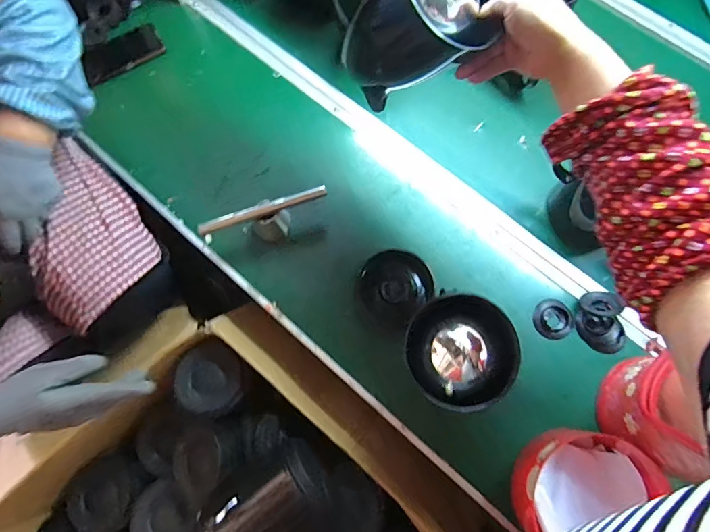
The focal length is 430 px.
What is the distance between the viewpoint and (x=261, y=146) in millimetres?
799

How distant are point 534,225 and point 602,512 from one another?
0.439 metres

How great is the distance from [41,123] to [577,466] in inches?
33.27

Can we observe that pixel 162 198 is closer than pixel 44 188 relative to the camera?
No

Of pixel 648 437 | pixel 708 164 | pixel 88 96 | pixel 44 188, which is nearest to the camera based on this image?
pixel 708 164

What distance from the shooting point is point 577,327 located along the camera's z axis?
2.183ft

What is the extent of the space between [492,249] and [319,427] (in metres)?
0.400

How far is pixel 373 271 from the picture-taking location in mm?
689

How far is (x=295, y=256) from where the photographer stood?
0.718 meters

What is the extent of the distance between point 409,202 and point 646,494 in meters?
0.542

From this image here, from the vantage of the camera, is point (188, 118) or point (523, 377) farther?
point (188, 118)

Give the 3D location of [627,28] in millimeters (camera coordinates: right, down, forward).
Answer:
(570, -499, 852)

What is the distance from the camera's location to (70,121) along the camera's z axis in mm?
585

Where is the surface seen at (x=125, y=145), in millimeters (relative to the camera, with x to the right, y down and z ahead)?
(-417, -222, 815)

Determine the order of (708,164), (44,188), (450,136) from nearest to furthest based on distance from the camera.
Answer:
1. (708,164)
2. (44,188)
3. (450,136)

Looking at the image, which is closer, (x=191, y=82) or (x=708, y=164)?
(x=708, y=164)

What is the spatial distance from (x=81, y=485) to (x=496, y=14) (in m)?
0.950

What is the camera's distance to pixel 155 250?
742 millimetres

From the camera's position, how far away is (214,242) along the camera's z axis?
739 millimetres

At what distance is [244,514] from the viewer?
68.7 centimetres

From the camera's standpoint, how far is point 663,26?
812mm

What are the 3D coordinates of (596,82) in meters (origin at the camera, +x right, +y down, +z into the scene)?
(0.220, -0.168, 0.373)

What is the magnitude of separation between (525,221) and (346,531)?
579mm
